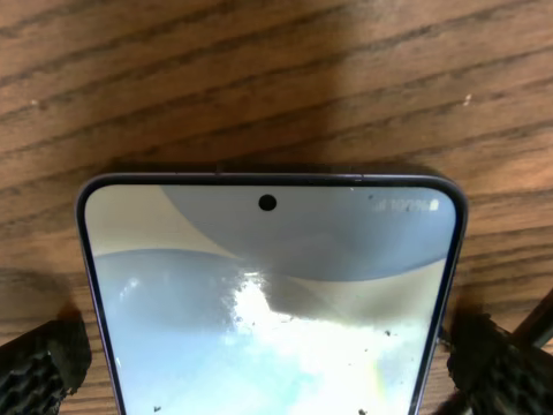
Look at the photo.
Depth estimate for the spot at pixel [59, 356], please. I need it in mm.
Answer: 83 mm
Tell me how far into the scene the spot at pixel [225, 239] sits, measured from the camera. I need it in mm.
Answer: 72 mm
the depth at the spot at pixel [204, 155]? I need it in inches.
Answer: 2.9 in
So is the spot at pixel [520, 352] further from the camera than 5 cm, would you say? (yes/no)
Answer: yes
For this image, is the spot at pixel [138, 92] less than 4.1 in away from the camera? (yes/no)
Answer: yes
